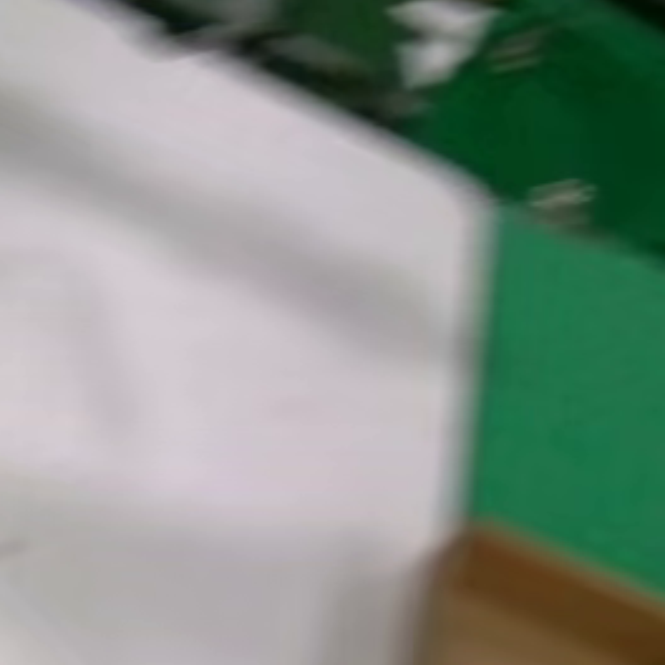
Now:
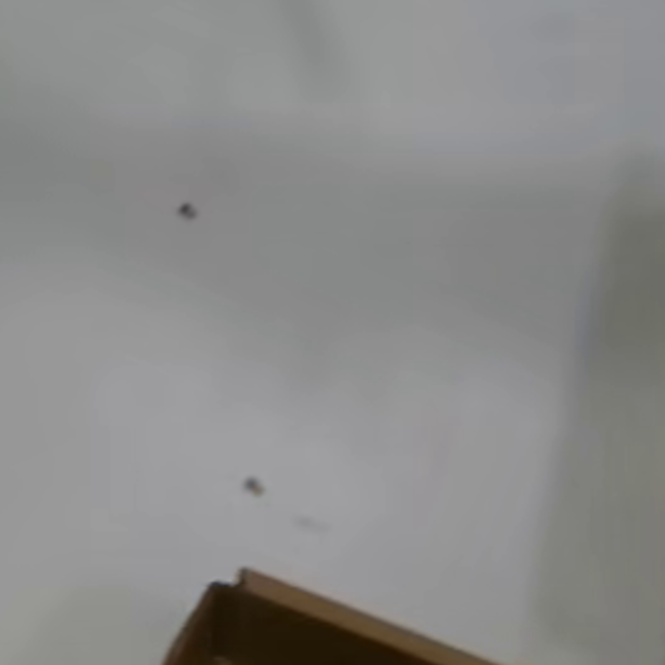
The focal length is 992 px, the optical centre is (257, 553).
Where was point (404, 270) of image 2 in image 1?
[176, 619]
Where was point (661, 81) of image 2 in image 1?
[376, 467]
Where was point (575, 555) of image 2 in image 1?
out of view
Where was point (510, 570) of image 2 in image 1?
out of view
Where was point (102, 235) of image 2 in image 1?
out of view
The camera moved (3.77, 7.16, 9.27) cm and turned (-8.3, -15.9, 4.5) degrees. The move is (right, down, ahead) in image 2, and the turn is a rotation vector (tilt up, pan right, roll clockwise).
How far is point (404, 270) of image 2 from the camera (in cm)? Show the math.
Same point in image 1: (176, 619)
Lens distortion: small
Corrected for the turn = (176, 619) rotated by (8.3, 15.9, -4.5) degrees = (454, 469)
Disparity in y = 469 - 270 = 199 px
Pixels from centre = 469 - 553 = -84 px
Depth = (focal length * move down - pixels from centre * move ahead) / disparity = (992 * 7.16 - (-84) * 9.27) / 199 = (7102.72 - (-778.68)) / 199 = 7881.4 / 199 = 39.6 cm
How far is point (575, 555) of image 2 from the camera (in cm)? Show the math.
Same point in image 1: out of view, so can't triangulate
Depth ~ 33.1 cm
